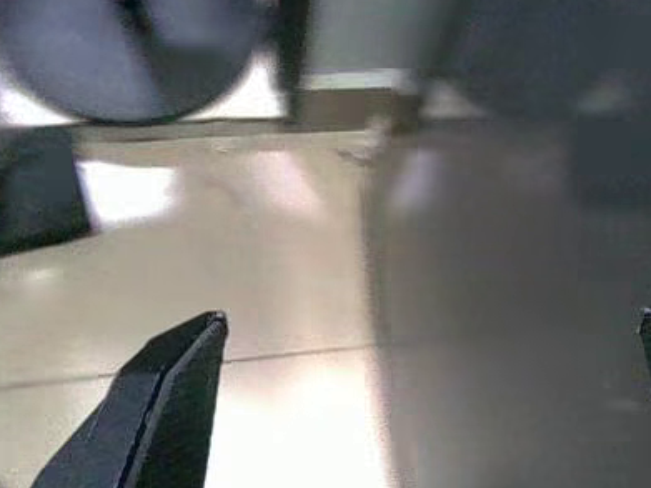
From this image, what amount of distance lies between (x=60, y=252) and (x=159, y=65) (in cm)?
25.2

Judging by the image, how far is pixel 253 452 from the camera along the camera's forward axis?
70.1 cm

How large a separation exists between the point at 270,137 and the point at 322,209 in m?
0.116

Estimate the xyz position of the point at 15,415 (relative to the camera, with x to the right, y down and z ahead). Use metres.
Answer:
(-0.313, 0.174, 0.693)

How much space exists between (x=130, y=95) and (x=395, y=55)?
12.49 inches

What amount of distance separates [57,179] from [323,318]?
35.1 centimetres

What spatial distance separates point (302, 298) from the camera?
78.9 centimetres

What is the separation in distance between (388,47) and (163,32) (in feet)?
0.963

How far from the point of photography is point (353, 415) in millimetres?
730

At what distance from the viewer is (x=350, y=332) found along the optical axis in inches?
30.52

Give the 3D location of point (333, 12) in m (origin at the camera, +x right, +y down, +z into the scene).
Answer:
(0.009, -0.239, 0.693)

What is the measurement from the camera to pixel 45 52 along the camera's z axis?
818 millimetres

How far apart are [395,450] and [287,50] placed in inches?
17.73

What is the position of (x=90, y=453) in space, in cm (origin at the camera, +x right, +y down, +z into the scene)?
(-2.5, 2.2, 7.2)

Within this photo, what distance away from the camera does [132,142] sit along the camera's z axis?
2.769 ft

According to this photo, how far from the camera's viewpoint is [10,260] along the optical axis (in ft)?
2.536

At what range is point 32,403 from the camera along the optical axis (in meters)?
0.701

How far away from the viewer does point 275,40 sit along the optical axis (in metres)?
0.743
